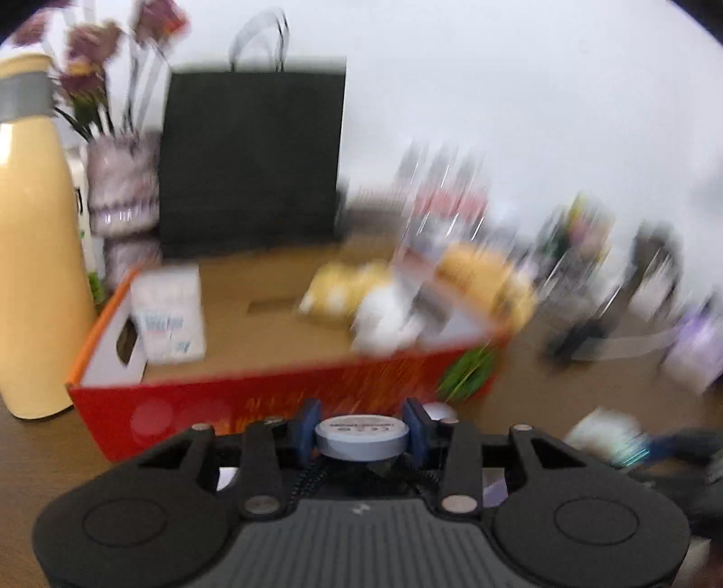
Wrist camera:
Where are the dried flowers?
The dried flowers are in a vase next to the black bag.
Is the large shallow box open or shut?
The large shallow box is open at the top.
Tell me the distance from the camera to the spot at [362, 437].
4.3in
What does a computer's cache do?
A cache keeps frequently used data close at hand so it can be accessed faster.
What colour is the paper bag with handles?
Black
